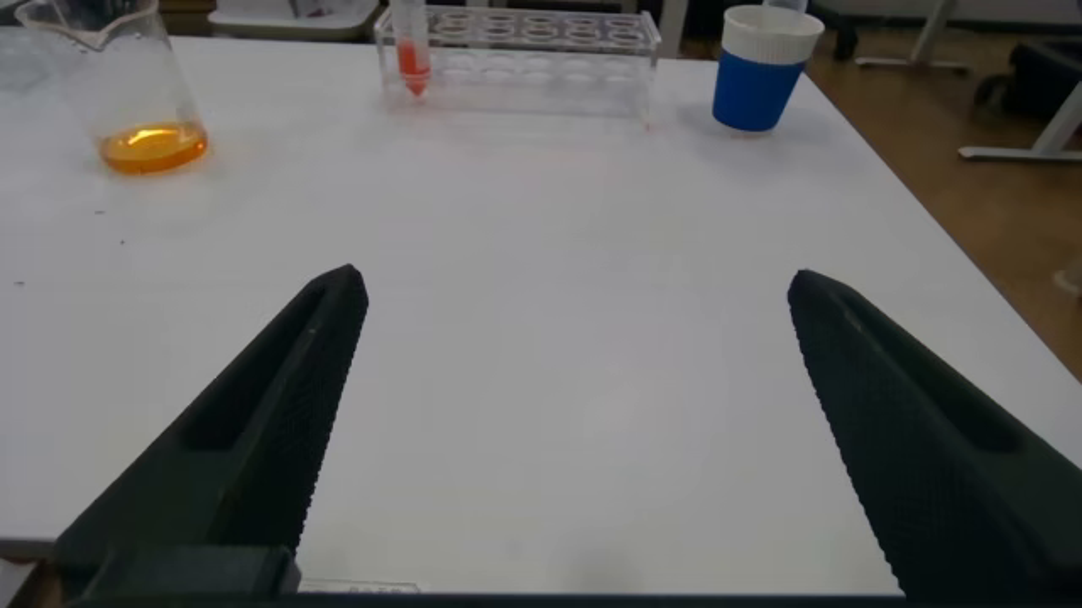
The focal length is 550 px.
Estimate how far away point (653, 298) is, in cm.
33.6
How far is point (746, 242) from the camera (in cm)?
38.1
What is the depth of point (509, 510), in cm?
23.6
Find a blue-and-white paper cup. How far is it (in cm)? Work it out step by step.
Position in the image: (768, 34)
Edge pixels: (718, 64), (800, 74)
Apparent span = √((800 − 718)² + (74 − 64)²) = 83 px
Real span ≈ 6.7 cm
Distance from the camera = focal length × real span ÷ apparent span = 550 × 6.7 ÷ 83 = 44.4 cm
